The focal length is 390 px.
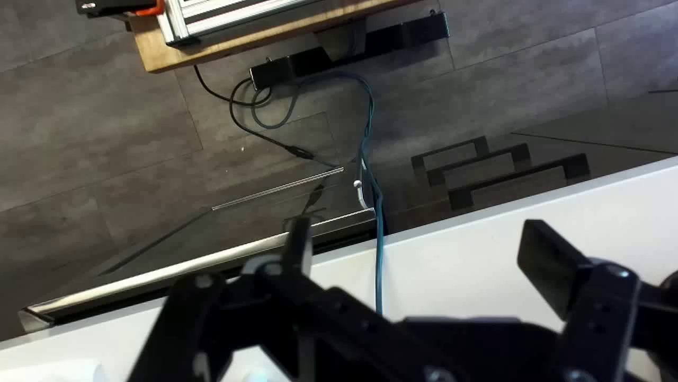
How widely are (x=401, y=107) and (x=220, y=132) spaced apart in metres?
0.642

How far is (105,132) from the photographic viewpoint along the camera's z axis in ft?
4.603

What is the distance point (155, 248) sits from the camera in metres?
0.854

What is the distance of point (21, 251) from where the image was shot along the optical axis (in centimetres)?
151.7

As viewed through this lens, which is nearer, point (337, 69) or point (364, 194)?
point (364, 194)

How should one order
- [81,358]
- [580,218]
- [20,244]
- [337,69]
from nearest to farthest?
1. [580,218]
2. [81,358]
3. [337,69]
4. [20,244]

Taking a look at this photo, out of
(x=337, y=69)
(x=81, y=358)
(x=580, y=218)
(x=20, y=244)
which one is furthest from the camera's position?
(x=20, y=244)

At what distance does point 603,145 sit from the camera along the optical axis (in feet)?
2.305

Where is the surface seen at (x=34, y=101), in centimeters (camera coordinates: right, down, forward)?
(-109.5, -32.4, 138.8)

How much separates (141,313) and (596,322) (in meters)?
0.610

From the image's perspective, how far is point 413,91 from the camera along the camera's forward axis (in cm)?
131.8

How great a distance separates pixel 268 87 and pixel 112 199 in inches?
28.79

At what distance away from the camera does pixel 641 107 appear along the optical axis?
100.6 centimetres

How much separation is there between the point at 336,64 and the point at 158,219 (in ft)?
2.858

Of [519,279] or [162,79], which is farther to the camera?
[162,79]

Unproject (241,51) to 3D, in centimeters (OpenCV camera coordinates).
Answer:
(-15.9, -22.5, 62.0)

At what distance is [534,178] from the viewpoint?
24.66 inches

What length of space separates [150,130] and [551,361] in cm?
152.7

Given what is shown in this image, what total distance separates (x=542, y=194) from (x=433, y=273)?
0.184m

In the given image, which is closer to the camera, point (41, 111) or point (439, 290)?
point (439, 290)

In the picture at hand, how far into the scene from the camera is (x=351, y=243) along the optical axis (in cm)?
59.8

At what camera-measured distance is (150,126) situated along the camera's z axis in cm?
139.1

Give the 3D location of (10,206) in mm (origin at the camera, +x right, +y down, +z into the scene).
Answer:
(-1262, 54, 1483)
